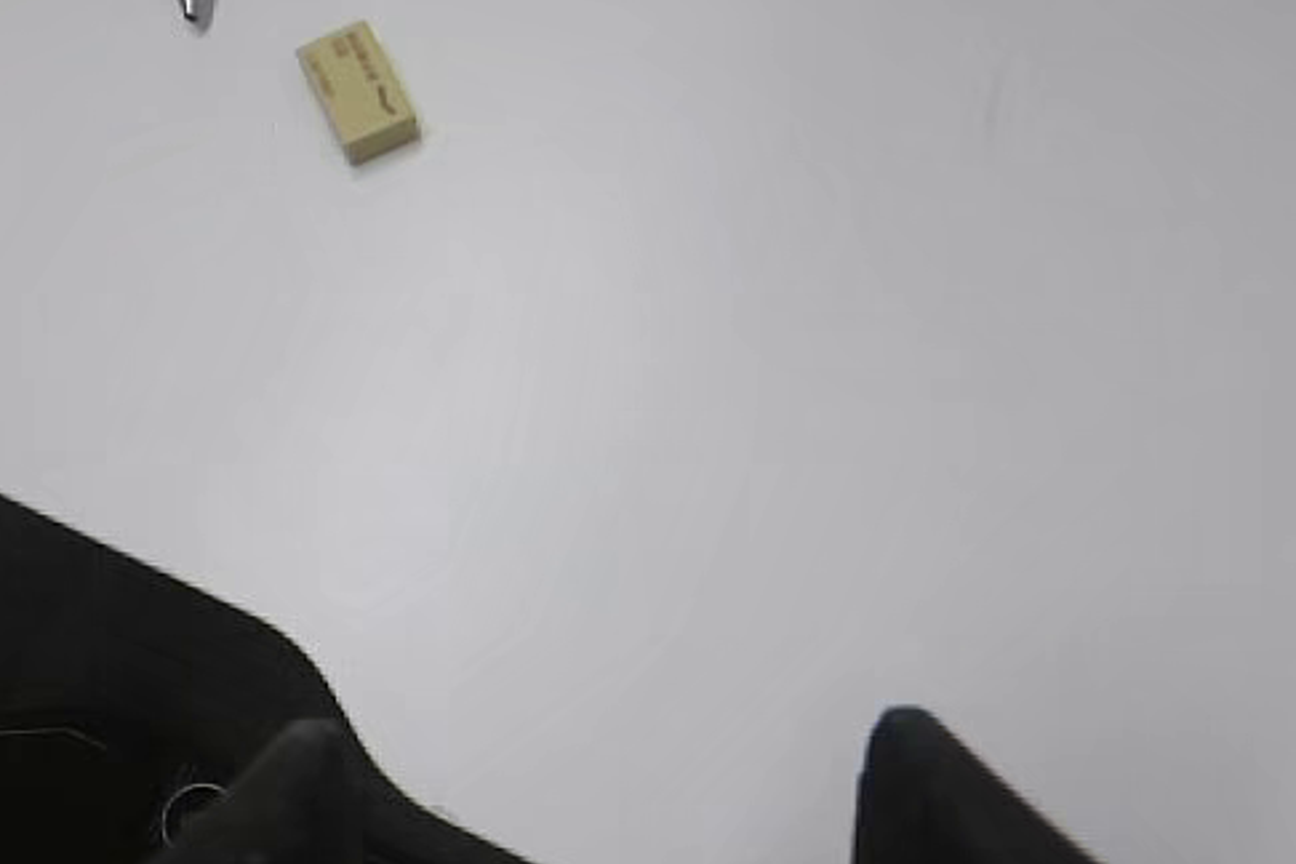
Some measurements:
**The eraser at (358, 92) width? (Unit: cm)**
2.1 cm

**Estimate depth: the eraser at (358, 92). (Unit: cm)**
34.7 cm

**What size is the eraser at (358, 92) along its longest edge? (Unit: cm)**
3.5 cm

